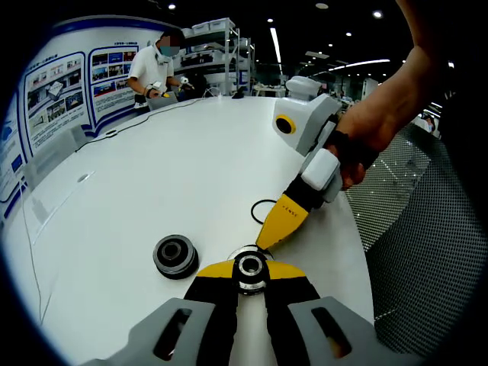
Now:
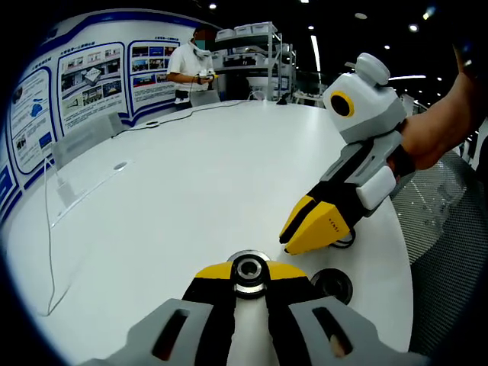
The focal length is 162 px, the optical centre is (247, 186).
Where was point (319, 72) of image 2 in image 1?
[279, 63]
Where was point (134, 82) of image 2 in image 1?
[95, 92]
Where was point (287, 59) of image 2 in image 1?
[246, 53]
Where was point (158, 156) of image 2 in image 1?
[115, 164]
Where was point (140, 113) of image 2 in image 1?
[102, 122]
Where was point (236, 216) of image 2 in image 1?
[174, 207]
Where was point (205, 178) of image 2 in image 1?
[152, 177]
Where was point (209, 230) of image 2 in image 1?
[151, 222]
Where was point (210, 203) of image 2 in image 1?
[154, 199]
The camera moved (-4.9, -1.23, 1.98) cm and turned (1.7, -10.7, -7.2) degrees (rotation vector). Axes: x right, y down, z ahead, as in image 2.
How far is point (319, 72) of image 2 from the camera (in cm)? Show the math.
Match in image 1: (279, 63)
Lens distortion: too large to triangulate
Estimated depth ~ 449.1 cm
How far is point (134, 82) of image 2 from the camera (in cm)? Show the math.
Match in image 1: (95, 92)
Lens distortion: too large to triangulate
Estimated depth ~ 139.4 cm
